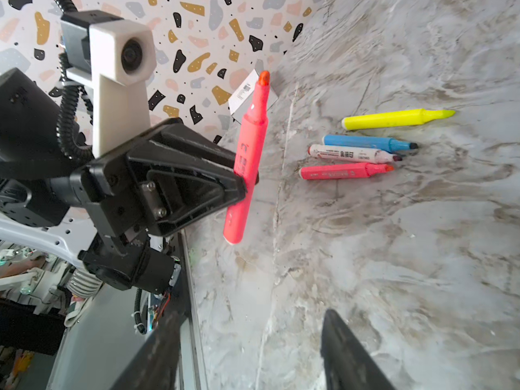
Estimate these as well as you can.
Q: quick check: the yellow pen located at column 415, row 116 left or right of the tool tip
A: right
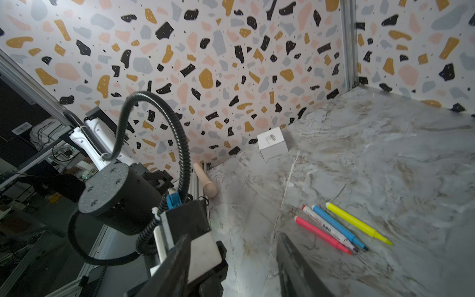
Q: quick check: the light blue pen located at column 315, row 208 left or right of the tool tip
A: right
